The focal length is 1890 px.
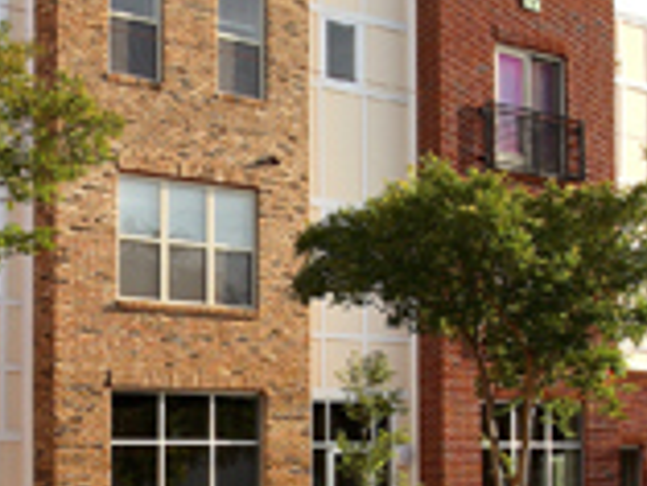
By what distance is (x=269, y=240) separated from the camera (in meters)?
28.3

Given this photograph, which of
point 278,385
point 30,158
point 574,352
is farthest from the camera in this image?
point 278,385

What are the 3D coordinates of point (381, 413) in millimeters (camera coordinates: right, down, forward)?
(820, 2365, 26460)

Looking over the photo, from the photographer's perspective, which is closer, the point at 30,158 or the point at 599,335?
the point at 30,158

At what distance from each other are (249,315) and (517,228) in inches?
261

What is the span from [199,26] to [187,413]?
5.54 m

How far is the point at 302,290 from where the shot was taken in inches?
933

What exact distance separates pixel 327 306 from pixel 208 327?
2.52m

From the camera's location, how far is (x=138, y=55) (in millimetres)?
27127

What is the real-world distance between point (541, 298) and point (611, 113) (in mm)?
11701

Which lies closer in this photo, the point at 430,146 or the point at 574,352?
the point at 574,352

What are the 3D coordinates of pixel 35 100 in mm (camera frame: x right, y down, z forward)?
(-2815, -1412, 19016)

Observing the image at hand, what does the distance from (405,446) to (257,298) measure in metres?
3.51

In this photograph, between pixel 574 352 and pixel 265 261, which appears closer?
pixel 574 352

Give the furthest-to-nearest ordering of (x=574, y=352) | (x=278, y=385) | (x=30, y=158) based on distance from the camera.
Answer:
(x=278, y=385) → (x=574, y=352) → (x=30, y=158)

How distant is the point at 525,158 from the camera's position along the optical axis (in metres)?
32.0

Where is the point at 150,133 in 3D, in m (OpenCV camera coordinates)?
(-2.41, -1.55, 27.00)

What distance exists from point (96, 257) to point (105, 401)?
6.39 feet

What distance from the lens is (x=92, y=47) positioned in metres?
26.4

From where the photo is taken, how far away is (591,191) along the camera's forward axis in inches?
902

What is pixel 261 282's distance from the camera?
28.1 metres

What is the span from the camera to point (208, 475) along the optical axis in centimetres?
2753

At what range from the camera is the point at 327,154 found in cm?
2966
